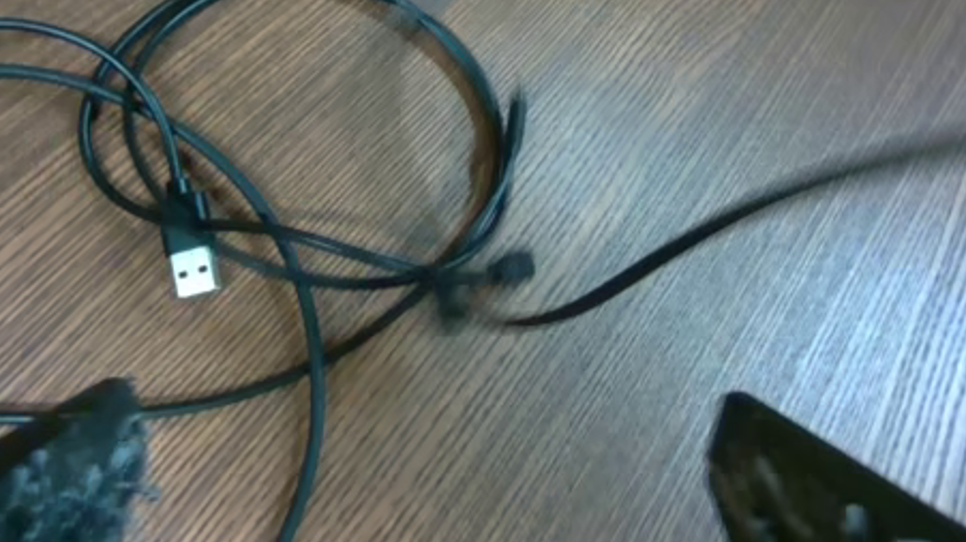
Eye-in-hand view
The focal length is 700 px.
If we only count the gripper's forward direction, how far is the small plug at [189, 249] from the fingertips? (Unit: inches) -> 4.0
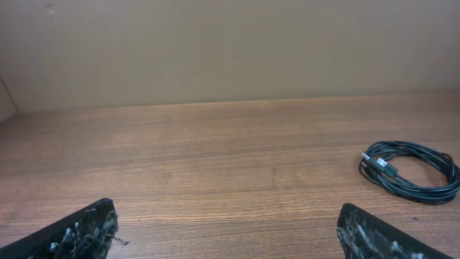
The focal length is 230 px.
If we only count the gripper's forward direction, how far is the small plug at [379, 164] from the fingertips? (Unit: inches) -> 8.4
